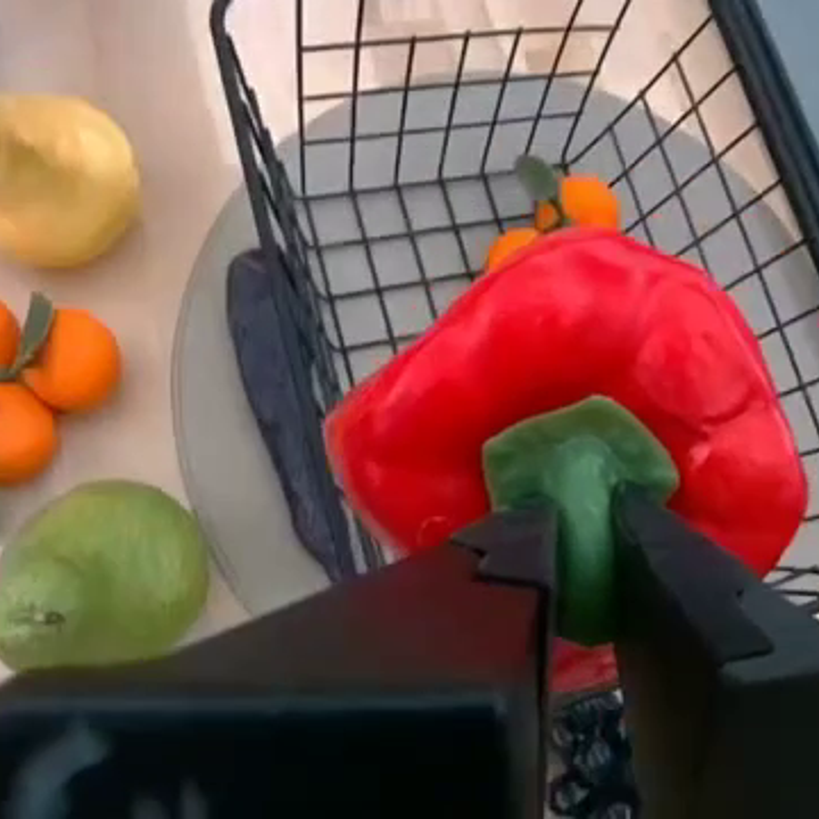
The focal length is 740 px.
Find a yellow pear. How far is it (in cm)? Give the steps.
Position in the image: (42, 158)
Edges: (42, 96), (42, 265)
Apparent size = 265 - 96 = 169 px
True size ≈ 7.0 cm
Depth = focal length * true size / apparent size = 740 * 7.0 / 169 = 30.7 cm
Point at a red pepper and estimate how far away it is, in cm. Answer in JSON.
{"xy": [597, 319], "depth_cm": 11.0}
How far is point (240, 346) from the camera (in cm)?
33.6
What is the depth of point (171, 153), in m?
0.380
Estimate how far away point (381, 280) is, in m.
0.387
